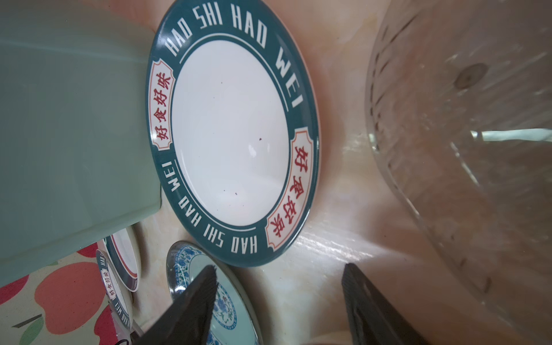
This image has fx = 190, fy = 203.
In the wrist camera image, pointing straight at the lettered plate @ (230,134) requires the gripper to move up.
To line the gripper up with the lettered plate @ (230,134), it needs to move 3.6 cm to the left.
